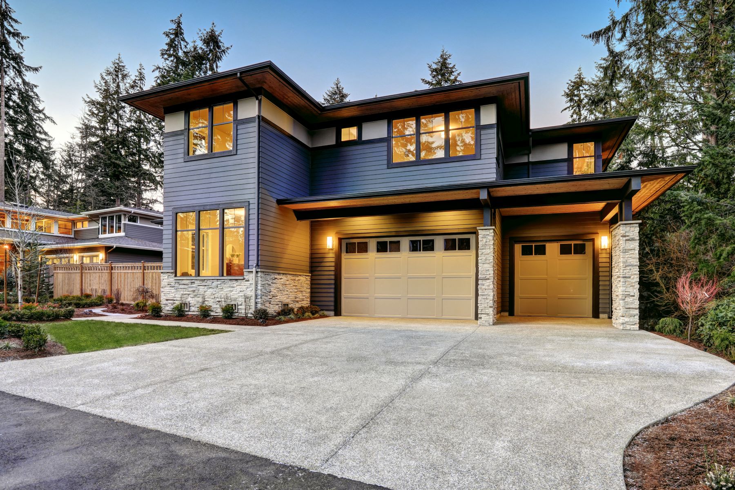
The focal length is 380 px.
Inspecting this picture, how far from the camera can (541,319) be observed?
1040cm

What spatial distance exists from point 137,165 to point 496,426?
98.4ft

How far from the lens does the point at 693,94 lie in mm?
12594

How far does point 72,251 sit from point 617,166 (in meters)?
26.2

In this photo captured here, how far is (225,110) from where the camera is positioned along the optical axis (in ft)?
33.9

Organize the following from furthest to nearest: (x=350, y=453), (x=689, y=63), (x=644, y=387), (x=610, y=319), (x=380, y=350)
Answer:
(x=689, y=63)
(x=610, y=319)
(x=380, y=350)
(x=644, y=387)
(x=350, y=453)

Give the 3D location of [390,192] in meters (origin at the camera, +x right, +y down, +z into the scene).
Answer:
(0.56, -1.28, 9.27)

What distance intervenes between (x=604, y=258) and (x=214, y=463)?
1124cm

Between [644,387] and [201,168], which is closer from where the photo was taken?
[644,387]

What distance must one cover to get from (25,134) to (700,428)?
3131 centimetres

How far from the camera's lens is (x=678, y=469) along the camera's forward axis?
2.19 metres

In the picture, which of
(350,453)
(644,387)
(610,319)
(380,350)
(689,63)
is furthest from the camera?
(689,63)

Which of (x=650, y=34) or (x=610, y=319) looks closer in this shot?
(x=610, y=319)

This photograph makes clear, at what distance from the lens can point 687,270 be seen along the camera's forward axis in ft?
33.4

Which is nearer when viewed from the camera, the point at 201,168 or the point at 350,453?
the point at 350,453

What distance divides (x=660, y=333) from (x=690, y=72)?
9801 millimetres

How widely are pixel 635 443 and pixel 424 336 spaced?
4784 mm

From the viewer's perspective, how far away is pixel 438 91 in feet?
31.2

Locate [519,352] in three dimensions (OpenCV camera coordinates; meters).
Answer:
(2.24, 1.58, 5.65)

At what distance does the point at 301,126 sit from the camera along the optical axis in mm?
11398

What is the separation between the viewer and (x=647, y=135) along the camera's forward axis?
12.7m

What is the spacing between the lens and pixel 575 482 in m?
2.07

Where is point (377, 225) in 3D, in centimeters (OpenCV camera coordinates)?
(28, -57, 1110)
